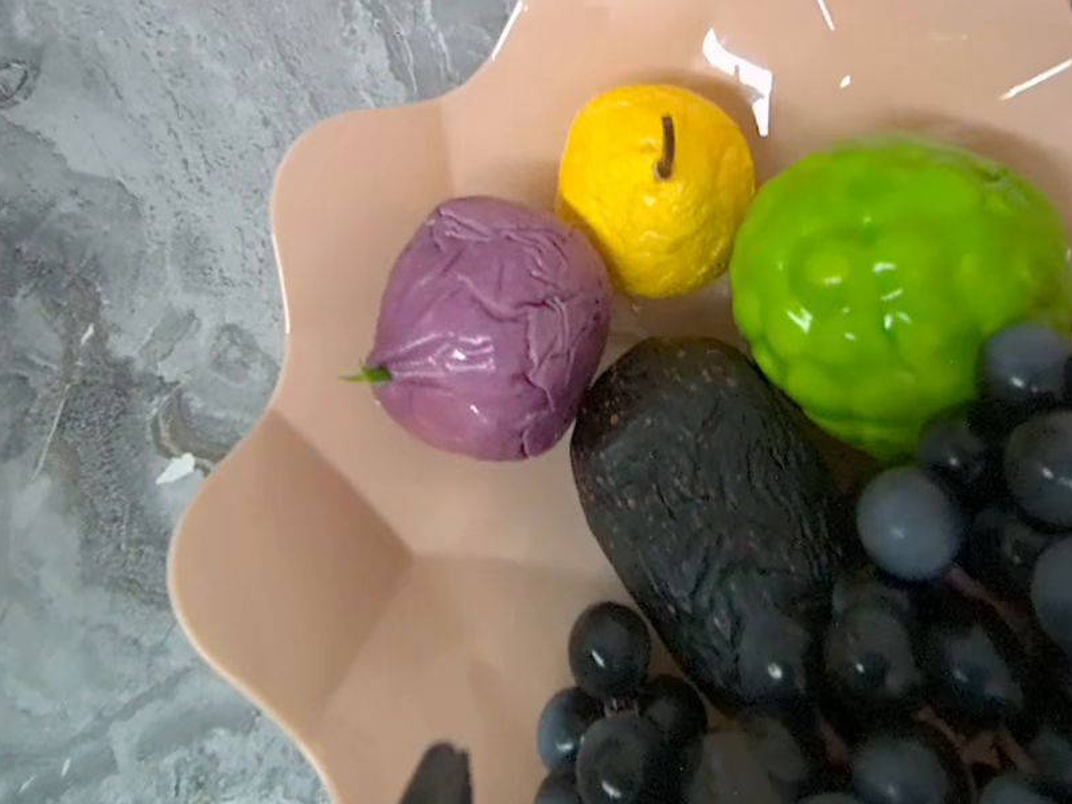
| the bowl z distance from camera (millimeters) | 221 |
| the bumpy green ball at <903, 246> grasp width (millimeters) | 65 |
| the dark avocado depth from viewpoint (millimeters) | 187 |
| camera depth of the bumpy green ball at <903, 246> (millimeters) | 177 |
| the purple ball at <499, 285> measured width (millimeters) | 50 |
